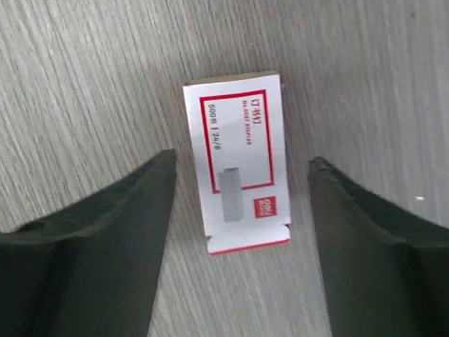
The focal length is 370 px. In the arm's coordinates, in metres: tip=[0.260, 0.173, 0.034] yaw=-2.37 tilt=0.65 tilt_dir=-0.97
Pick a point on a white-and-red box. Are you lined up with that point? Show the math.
White-and-red box: pixel (234, 110)
Where the gripper would land, going straight down: (239, 158)
Error right in the picture ≈ -0.002 m
Error up in the picture ≈ 0.020 m
Picture right, in the arm's axes = (cos(yaw), sin(yaw)) = (cos(-2.37), sin(-2.37)) = (-0.717, -0.697)
Picture up, in the arm's axes = (-sin(yaw), cos(yaw)) = (0.697, -0.717)
Move = error right · picture right + error up · picture up = -0.002 · (-0.717, -0.697) + 0.020 · (0.697, -0.717) = (0.015, -0.013) m
Target = tip + move = (0.260, 0.173) + (0.015, -0.013) = (0.275, 0.160) m
Distance to move = √(0.015² + (-0.013)²) = 0.01985 m
Lined up (within 0.02 m)? 0.01985 < 0.02, so yes
